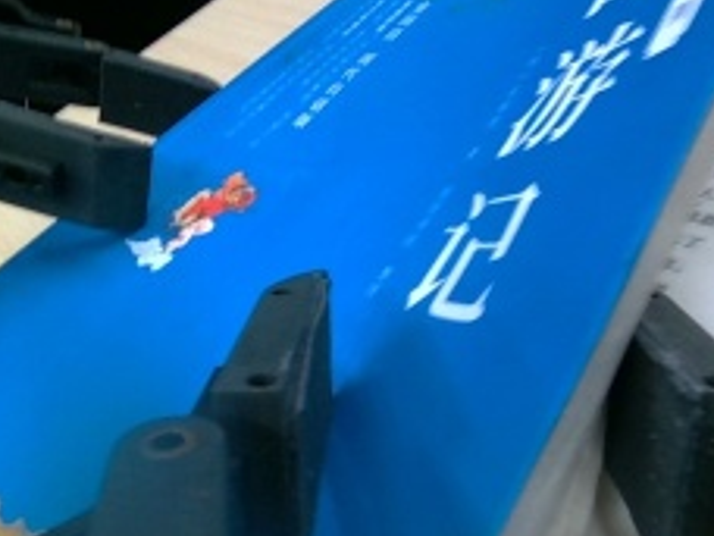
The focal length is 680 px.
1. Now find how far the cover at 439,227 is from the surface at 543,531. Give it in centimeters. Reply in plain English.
A string stretched from the surface at 543,531 to the cover at 439,227 would measure 6.3 centimeters.
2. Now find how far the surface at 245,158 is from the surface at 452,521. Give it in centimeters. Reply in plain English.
A string stretched from the surface at 452,521 to the surface at 245,158 would measure 12.8 centimeters.
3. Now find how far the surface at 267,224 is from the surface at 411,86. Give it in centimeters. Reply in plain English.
A string stretched from the surface at 411,86 to the surface at 267,224 would measure 5.0 centimeters.
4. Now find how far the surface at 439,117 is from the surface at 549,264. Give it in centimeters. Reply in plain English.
A string stretched from the surface at 549,264 to the surface at 439,117 would measure 6.0 centimeters.
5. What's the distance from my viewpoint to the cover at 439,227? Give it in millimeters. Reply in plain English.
From where the picture was taken, the cover at 439,227 is about 128 millimeters away.
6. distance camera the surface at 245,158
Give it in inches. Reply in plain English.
The surface at 245,158 sits 7.2 inches from the camera.
